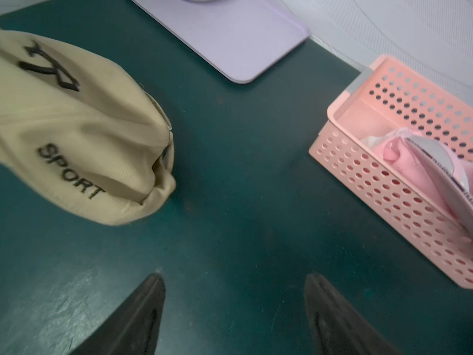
measured fingertip distance to the pink basket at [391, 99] - 18 inches
